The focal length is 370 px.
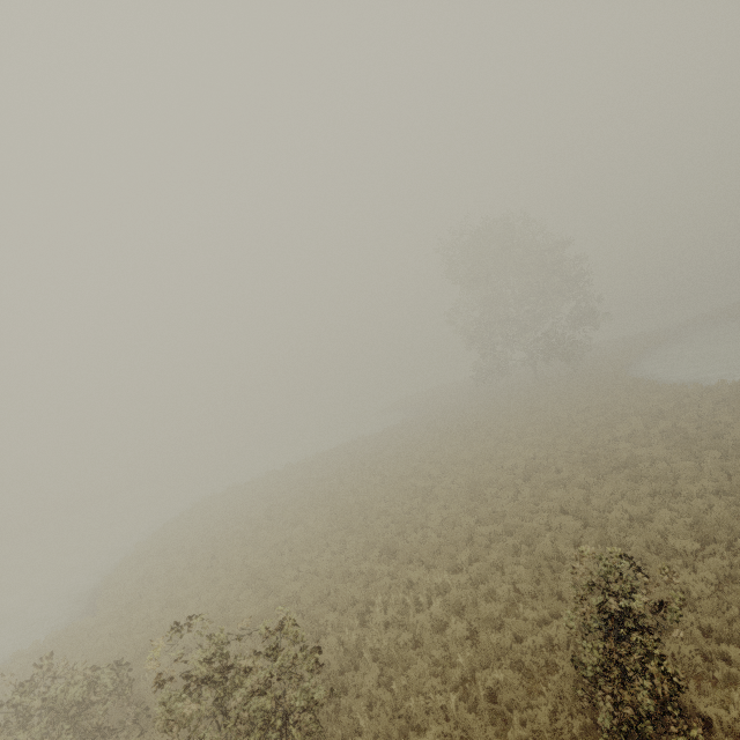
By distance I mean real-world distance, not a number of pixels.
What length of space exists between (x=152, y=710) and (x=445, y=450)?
1945 centimetres

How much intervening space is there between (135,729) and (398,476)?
1579cm

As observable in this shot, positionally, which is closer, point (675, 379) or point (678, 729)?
point (678, 729)

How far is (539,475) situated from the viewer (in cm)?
1742

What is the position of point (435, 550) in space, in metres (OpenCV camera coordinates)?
(2.47, 6.83, 13.97)

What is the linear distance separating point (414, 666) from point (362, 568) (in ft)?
16.0

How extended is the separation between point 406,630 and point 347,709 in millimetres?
2312

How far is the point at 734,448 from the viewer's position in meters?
14.6

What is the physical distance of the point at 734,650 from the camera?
7168 mm

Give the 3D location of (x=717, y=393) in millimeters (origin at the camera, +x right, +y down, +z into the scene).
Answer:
(18370, 1253, 19562)

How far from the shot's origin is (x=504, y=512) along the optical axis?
15.1 metres

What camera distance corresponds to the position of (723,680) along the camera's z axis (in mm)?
7055

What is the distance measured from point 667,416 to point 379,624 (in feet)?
59.8

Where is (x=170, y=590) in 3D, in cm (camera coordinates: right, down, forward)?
(-953, 1053, 1769)

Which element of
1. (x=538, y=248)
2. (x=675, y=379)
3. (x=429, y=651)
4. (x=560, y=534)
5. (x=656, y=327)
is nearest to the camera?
(x=429, y=651)

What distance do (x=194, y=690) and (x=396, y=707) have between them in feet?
15.1

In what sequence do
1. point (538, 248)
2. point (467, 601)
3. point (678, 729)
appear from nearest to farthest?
point (678, 729)
point (467, 601)
point (538, 248)

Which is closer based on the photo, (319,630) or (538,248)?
(319,630)

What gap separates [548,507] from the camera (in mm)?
14875

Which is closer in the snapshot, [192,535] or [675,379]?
[192,535]
